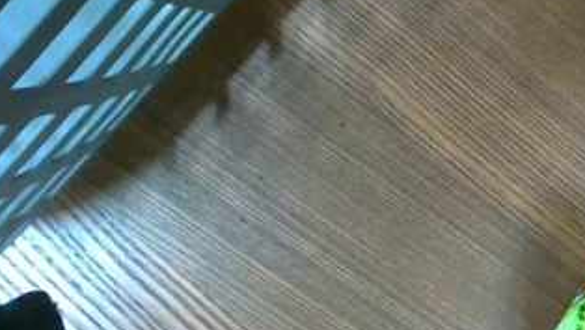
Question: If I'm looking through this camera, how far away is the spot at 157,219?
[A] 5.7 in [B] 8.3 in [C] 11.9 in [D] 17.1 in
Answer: [C] 11.9 in

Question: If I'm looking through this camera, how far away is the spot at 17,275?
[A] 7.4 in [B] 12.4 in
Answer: [B] 12.4 in

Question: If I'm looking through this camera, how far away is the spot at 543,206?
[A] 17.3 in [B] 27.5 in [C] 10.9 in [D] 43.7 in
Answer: [C] 10.9 in

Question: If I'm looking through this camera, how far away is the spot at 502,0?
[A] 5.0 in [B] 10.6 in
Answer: [B] 10.6 in

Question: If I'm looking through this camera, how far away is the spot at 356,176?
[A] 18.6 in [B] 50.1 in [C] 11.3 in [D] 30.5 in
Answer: [C] 11.3 in

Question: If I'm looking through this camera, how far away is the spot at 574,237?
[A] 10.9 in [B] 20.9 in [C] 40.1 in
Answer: [A] 10.9 in

